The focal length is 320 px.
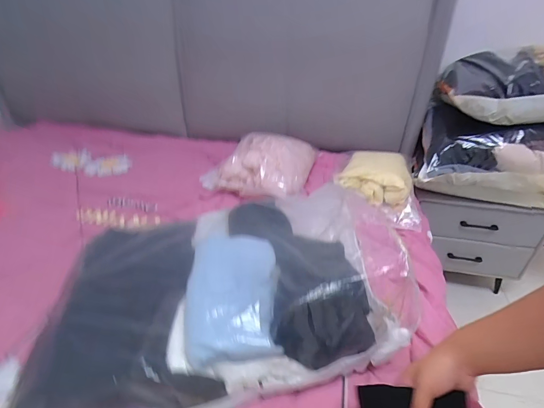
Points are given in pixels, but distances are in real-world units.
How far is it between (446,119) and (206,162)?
816mm

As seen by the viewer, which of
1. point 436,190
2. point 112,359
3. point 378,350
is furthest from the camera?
point 436,190

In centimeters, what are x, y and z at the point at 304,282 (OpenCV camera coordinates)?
(5.0, 12.3, 49.5)

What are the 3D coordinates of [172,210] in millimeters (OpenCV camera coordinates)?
(-293, 20, 937)

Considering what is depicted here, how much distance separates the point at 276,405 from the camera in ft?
1.67

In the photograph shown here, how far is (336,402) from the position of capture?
514mm

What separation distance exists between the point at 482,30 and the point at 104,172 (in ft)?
4.33

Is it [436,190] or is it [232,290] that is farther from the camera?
[436,190]

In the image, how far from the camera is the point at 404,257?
0.51 metres

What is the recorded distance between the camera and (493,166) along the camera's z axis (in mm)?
937

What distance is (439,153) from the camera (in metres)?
0.95

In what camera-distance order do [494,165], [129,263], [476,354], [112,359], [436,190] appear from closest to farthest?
[476,354]
[112,359]
[129,263]
[494,165]
[436,190]

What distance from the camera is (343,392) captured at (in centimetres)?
52.4

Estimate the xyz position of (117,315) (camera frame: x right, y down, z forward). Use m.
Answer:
(-0.251, 0.181, 0.512)

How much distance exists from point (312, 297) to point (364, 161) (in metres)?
0.64

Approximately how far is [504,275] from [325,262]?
104.3 centimetres

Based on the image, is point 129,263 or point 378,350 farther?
point 129,263

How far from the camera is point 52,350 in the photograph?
0.49 meters

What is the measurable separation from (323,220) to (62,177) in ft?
2.84

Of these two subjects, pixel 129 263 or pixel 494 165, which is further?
pixel 494 165

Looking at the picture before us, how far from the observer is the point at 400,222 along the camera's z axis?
85.9cm

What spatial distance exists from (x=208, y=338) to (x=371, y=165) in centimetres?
73.5

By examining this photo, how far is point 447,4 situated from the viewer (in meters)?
0.91
